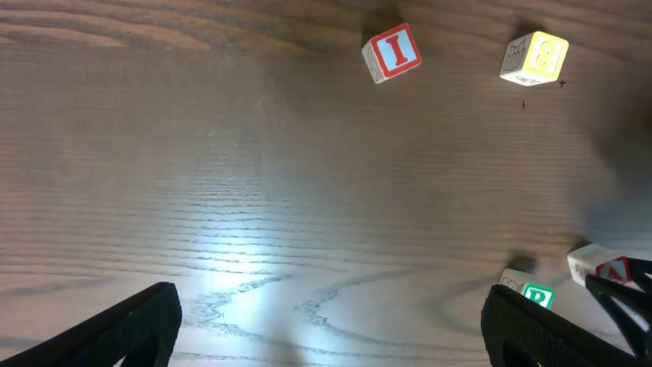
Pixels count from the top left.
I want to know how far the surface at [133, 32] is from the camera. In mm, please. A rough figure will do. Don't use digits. Two hundred forty millimetres.
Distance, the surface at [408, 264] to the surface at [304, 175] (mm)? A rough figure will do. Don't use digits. One hundred twenty millimetres.
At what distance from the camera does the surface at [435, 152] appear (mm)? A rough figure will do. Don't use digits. Two hundred seventy-seven millimetres.
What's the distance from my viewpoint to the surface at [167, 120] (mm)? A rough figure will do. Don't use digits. Two hundred fifty-two millimetres.
